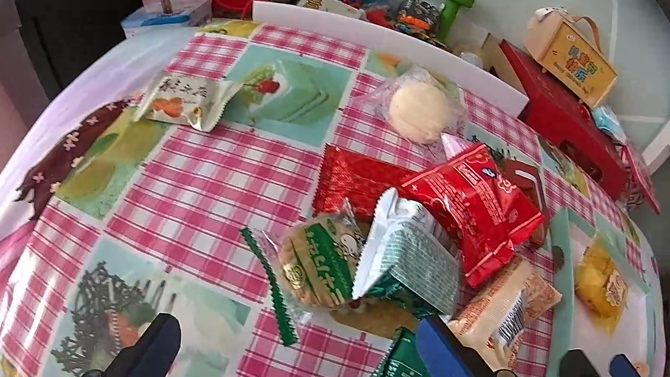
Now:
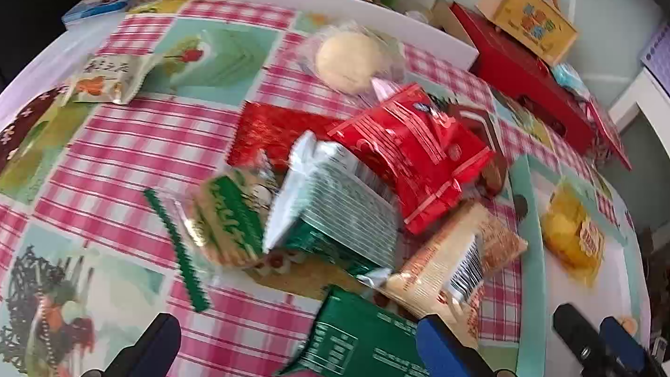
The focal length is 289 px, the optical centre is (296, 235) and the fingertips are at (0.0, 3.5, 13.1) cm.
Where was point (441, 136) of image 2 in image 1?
[503, 201]
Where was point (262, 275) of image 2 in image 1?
[341, 314]
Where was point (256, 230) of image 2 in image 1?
[345, 277]
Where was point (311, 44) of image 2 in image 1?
[384, 90]
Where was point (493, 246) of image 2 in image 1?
[534, 299]
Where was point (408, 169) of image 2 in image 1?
[472, 229]
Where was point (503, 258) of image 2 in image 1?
[541, 309]
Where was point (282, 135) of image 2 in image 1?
[362, 183]
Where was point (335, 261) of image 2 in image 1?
[406, 307]
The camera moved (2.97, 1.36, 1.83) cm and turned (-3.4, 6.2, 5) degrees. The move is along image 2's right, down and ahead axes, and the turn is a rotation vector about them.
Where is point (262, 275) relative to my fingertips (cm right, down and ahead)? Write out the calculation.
In image 1: (341, 314)
Lens distortion: small
Without the rotation = (341, 314) rotated by (3.4, -6.2, -5) degrees = (315, 292)
Disparity in x = 315 − 262 = 53 px
Pixels from centre = 315 − 296 = 19 px
Depth = (focal length × move right − pixels from centre × move ahead) ÷ disparity = (289 × 2.97 − 19 × 1.83) ÷ 53 = (858.33 − 34.77) ÷ 53 = 823.56 ÷ 53 = 15.5 cm
Right of the camera = (x − centre x) × depth ÷ focal length = (262 − 296) × 15.5 ÷ 289 = -1.8 cm
Down from the camera = (y − centre y) × depth ÷ focal length = (275 − 235) × 15.5 ÷ 289 = 2.1 cm
Offset = (right, down, depth) − fingertips = (-1.8, 2.1, 15.5) − (0.0, 3.5, 13.1) = (-1.8, -1.4, 2.4) cm
Between the fingers? no
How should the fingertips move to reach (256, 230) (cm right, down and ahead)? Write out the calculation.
In image 1: (345, 277)
Lens distortion: small
Without the rotation = (345, 277) rotated by (3.4, -6.2, -5) degrees = (316, 256)
Disparity in x = 316 − 256 = 60 px
Pixels from centre = 316 − 296 = 20 px
Depth = (focal length × move right − pixels from centre × move ahead) ÷ disparity = (289 × 2.97 − 20 × 1.83) ÷ 60 = (858.33 − 36.6) ÷ 60 = 821.73 ÷ 60 = 13.7 cm
Right of the camera = (x − centre x) × depth ÷ focal length = (256 − 296) × 13.7 ÷ 289 = -1.9 cm
Down from the camera = (y − centre y) × depth ÷ focal length = (230 − 235) × 13.7 ÷ 289 = -0.2 cm
Offset = (right, down, depth) − fingertips = (-1.9, -0.2, 13.7) − (0.0, 3.5, 13.1) = (-1.9, -3.7, 0.6) cm
Between the fingers? no
